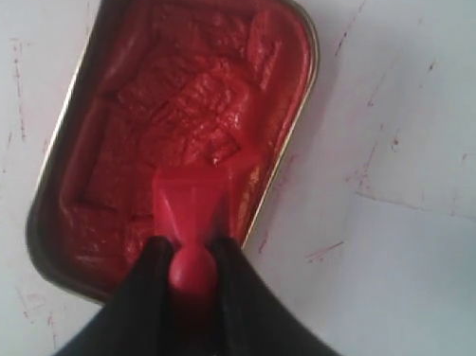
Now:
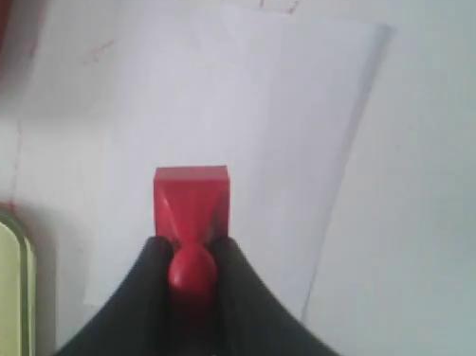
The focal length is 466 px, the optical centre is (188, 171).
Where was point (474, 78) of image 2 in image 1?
out of view
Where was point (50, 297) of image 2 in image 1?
out of view
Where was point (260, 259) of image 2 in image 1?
out of view
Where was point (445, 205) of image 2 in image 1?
out of view
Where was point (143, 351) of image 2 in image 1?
on the gripper
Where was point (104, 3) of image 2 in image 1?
[336, 207]
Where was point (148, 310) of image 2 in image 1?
on the gripper
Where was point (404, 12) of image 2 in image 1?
out of view
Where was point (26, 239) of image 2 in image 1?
out of view
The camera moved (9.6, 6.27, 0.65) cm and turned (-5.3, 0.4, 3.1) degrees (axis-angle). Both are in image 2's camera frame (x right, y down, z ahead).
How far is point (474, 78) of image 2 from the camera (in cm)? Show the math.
Match in image 1: out of view, so can't triangulate
Depth ≈ 20.0 cm
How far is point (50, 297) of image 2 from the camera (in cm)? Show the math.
Match in image 1: out of view, so can't triangulate
Depth ≈ 21.8 cm
